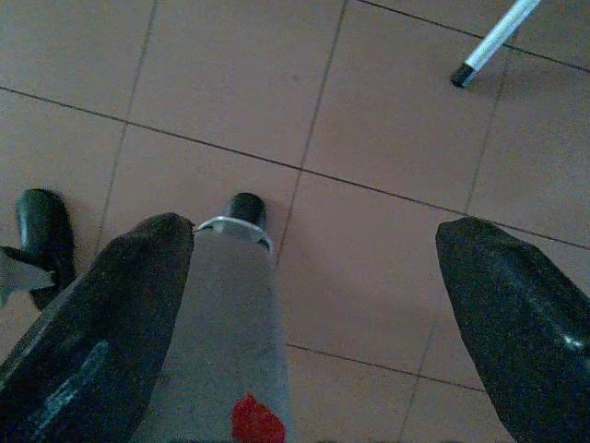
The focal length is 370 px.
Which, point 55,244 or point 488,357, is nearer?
point 488,357

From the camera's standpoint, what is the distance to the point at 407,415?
0.674 meters

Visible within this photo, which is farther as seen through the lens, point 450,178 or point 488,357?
point 450,178

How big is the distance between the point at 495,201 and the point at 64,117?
0.734 metres

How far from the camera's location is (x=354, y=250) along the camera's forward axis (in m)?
0.634

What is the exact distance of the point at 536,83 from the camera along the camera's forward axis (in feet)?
2.030

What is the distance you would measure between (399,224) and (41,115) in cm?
61.9

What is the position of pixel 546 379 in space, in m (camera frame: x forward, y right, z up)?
(0.061, 0.042, -0.028)

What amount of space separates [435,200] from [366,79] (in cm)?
23.4

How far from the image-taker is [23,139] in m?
0.607

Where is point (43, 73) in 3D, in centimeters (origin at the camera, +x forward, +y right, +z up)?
(59.9, -40.6, 22.7)

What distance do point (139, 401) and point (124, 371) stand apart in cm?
1.0

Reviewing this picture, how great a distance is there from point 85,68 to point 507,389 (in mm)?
705

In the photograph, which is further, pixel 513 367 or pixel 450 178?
pixel 450 178

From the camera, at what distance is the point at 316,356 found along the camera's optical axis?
655 mm

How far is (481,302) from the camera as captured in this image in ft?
0.257

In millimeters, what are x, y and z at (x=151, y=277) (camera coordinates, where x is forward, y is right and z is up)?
(73, -28, -12)

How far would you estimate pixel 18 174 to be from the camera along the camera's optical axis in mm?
611

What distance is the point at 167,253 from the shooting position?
0.082m

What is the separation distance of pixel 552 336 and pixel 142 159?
2.083 ft

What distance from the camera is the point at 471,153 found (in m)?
0.627
